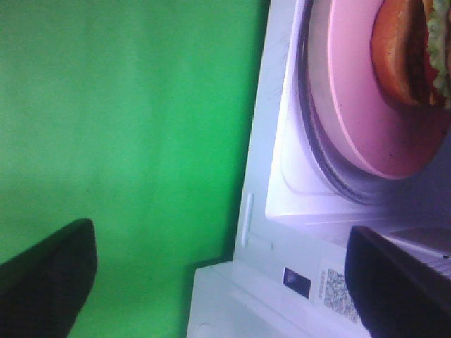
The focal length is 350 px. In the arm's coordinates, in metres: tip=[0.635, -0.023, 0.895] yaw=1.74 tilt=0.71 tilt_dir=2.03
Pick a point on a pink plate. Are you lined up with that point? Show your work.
Pink plate: pixel (352, 91)
Where the gripper would land, going straight down: (87, 177)
Offset right in the picture ≈ 0.196 m
Offset up in the picture ≈ 0.054 m
Picture right, in the arm's axes = (cos(yaw), sin(yaw)) = (cos(1.74), sin(1.74)) = (-0.168, 0.986)
Picture up, in the arm's axes = (-sin(yaw), cos(yaw)) = (-0.986, -0.168)
Move = offset right · picture right + offset up · picture up = 0.196 · (-0.168, 0.986) + 0.054 · (-0.986, -0.168) = (-0.086, 0.184) m
Target = tip + move = (0.635, -0.023) + (-0.086, 0.184) = (0.549, 0.161) m
Distance to move = √((-0.086)² + 0.184²) = 0.203 m
Lined up (within 0.02 m)? 0.203 ≥ 0.02, so no
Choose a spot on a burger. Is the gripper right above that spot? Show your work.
Burger: pixel (412, 53)
Where the gripper would land, going straight down: (87, 177)
Offset right in the picture ≈ 0.241 m
Offset up in the picture ≈ 0.086 m
Picture right, in the arm's axes = (cos(yaw), sin(yaw)) = (cos(1.74), sin(1.74)) = (-0.168, 0.986)
Picture up, in the arm's axes = (-sin(yaw), cos(yaw)) = (-0.986, -0.168)
Move = offset right · picture right + offset up · picture up = 0.241 · (-0.168, 0.986) + 0.086 · (-0.986, -0.168) = (-0.125, 0.223) m
Target = tip + move = (0.635, -0.023) + (-0.125, 0.223) = (0.510, 0.200) m
Distance to move = √((-0.125)² + 0.223²) = 0.256 m
Lined up (within 0.02 m)? 0.256 ≥ 0.02, so no
